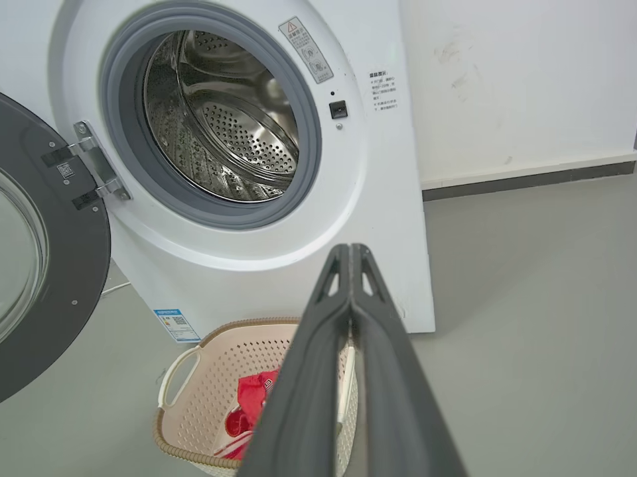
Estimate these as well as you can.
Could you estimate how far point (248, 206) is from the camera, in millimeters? It's 627 mm away.
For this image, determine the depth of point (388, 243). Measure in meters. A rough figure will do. The depth is 0.54 m.
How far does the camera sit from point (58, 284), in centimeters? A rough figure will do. Close to 53 cm.
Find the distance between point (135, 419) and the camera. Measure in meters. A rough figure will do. Estimated at 0.71 m.
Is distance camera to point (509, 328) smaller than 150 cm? yes
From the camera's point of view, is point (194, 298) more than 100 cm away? no
